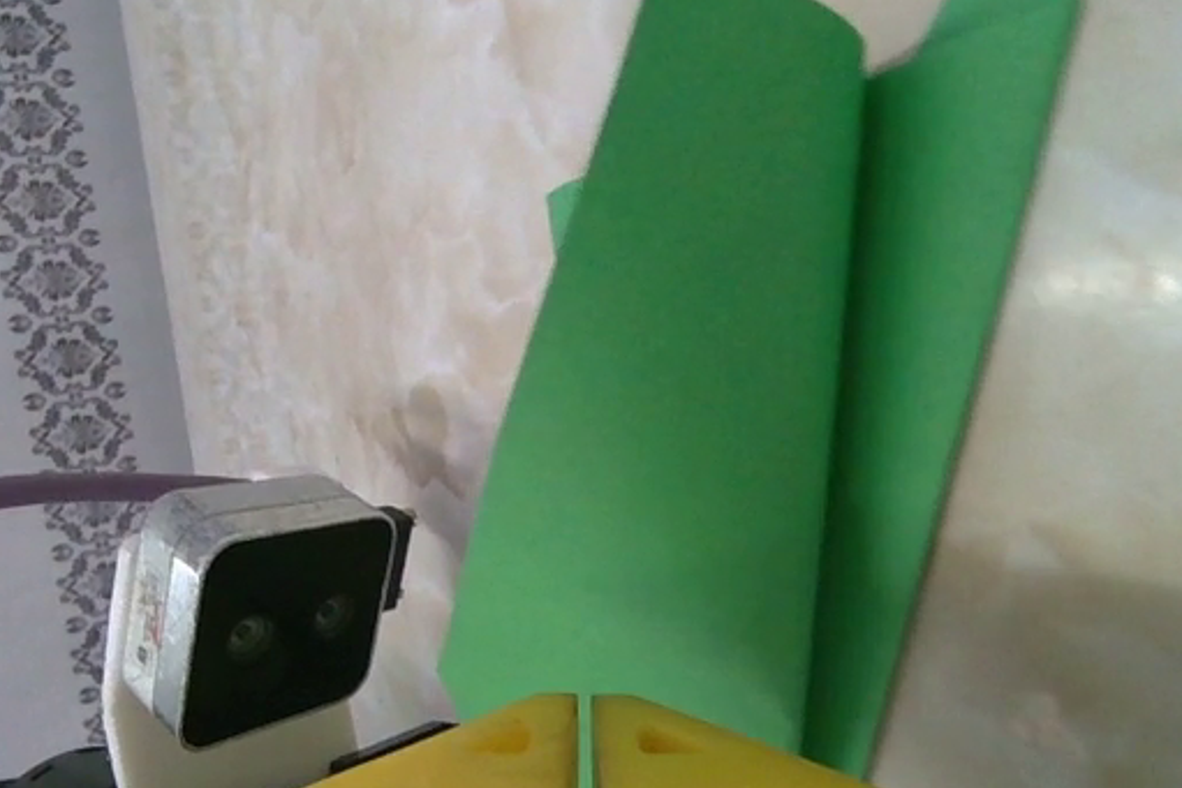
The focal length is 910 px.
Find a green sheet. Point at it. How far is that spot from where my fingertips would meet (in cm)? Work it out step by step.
Where the fingertips would meet: at (587, 739), depth ≈ 9.3 cm
Green sheet: at (769, 310), depth ≈ 8.7 cm
Ahead = object depth - fingertip depth = 8.7 - 9.3 = -0.6 cm
Right of the fingertips ≈ 1.7 cm
Down from the fingertips ≈ -4.3 cm
Total distance = sqrt(ahead^2 + right^2 + down^2) = sqrt((-0.6)^2 + 1.7^2 + (-4.3)^2) = 4.7 cm
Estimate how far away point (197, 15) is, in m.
0.391
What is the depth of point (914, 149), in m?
0.087
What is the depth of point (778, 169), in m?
0.083
